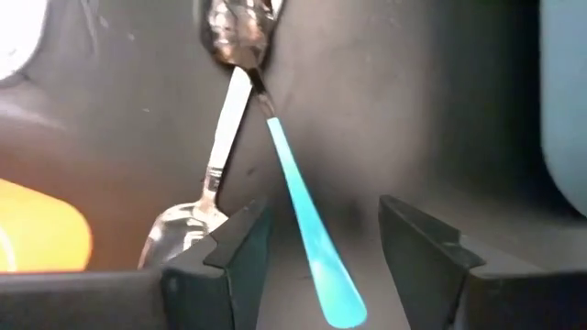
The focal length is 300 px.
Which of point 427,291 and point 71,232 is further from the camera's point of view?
point 71,232

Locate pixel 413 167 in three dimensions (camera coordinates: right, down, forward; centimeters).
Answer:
(5.3, 0.1, 13.1)

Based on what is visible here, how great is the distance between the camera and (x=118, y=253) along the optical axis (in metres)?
0.12

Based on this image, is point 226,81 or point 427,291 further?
point 226,81

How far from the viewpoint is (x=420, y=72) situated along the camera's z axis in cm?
13.3

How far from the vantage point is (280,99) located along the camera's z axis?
0.13m

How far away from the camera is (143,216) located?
0.13 metres

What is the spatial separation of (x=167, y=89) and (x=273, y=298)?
0.10 m

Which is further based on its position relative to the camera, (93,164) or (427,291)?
(93,164)

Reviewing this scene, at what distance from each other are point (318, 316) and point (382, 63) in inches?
4.49

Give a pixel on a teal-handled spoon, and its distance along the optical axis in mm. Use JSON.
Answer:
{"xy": [307, 220], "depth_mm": 129}

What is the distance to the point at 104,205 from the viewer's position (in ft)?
0.41

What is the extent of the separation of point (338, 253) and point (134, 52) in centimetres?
12.5

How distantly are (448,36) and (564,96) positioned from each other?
51mm

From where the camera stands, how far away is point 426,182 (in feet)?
0.43

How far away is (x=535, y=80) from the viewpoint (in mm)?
134

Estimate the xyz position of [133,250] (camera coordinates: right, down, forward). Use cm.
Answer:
(-6.6, 3.5, 12.3)

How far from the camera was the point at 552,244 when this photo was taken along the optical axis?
5.16 inches
